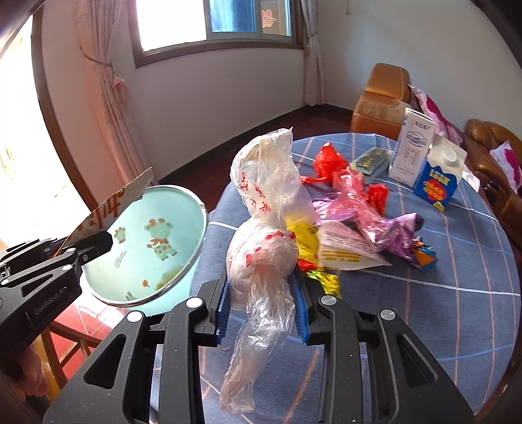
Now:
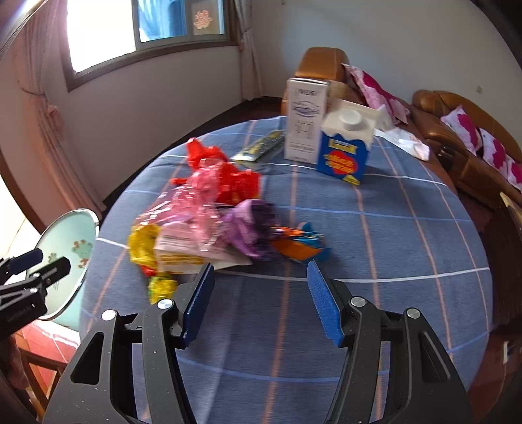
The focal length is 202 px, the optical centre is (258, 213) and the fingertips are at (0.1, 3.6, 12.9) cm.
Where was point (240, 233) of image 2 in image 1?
[401, 238]
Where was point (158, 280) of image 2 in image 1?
[320, 274]
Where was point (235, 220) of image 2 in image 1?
[399, 227]
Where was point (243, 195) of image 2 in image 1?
[379, 205]
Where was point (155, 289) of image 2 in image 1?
[325, 283]
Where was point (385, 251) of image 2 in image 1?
[462, 267]
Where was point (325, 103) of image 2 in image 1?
[432, 138]
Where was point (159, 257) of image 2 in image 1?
[321, 252]
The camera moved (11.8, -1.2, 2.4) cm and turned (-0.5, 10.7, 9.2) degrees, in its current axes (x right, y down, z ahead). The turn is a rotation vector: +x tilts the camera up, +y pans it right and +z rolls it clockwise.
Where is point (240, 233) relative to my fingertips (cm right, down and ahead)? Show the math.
Match in image 1: (401, 238)
Lens distortion: too large to triangulate
Depth by eye ≈ 15.3 cm
Right of the camera = (x - centre x) × depth / focal length = (240 - 258) × 15.3 / 202 = -1.4 cm
Down from the camera = (y - centre y) × depth / focal length = (233 - 213) × 15.3 / 202 = 1.5 cm
Offset = (right, down, depth) - fingertips = (-1.4, 1.5, 15.3) - (0.1, 3.6, 12.9) = (-1.5, -2.1, 2.4) cm
Would closing now pinch that exact spot? no
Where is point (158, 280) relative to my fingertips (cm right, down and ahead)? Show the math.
Match in image 1: (320, 274)
Lens distortion: too large to triangulate
Depth by eye ≈ 15.3 cm
Right of the camera ≈ -8.7 cm
Down from the camera ≈ 5.8 cm
Offset = (right, down, depth) - fingertips = (-8.7, 5.8, 15.3) - (0.1, 3.6, 12.9) = (-8.8, 2.2, 2.4) cm
Would closing now pinch that exact spot? no
